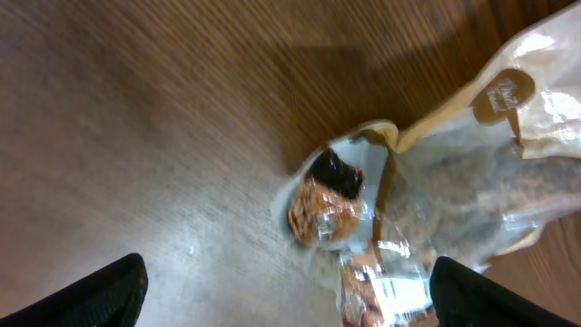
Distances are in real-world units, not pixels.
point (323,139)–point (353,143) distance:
14 mm.
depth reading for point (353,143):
131 mm.
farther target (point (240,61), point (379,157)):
Point (379,157).
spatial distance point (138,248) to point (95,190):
34 mm.
